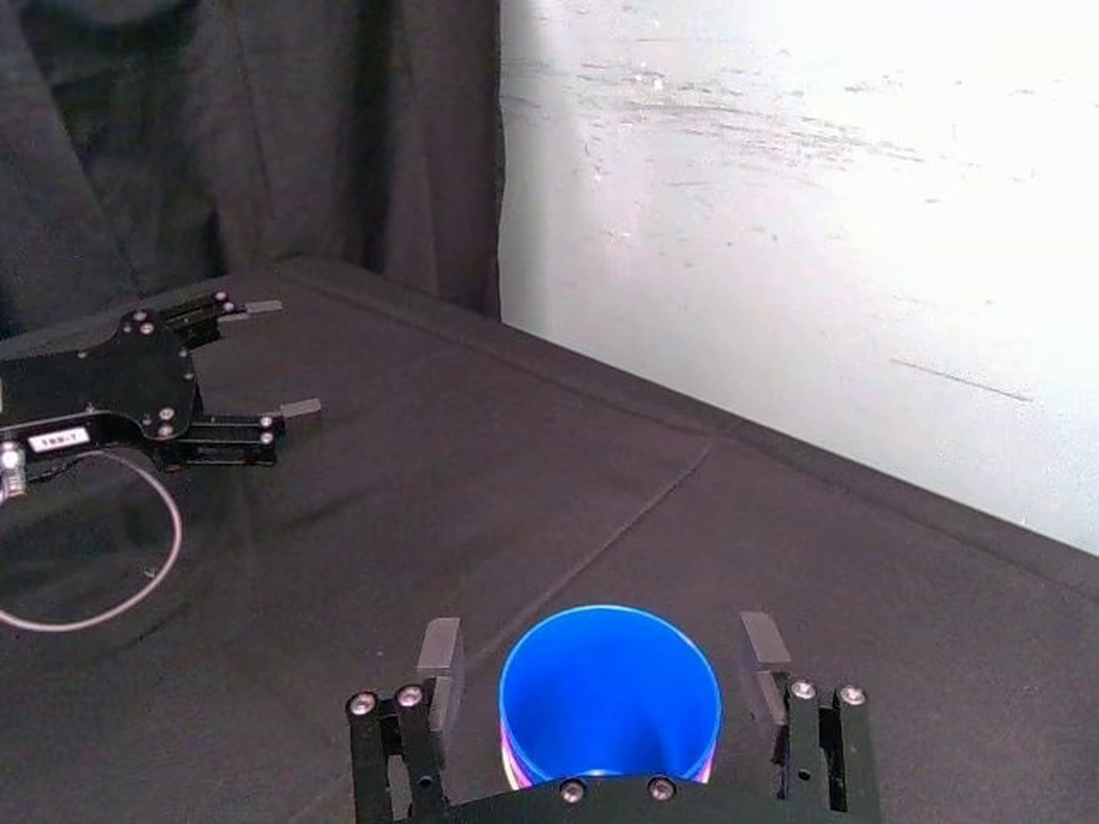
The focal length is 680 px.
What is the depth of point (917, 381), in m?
0.660
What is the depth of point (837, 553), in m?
0.383
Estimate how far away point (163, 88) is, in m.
0.660
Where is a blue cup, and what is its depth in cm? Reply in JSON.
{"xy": [608, 694], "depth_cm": 23.4}
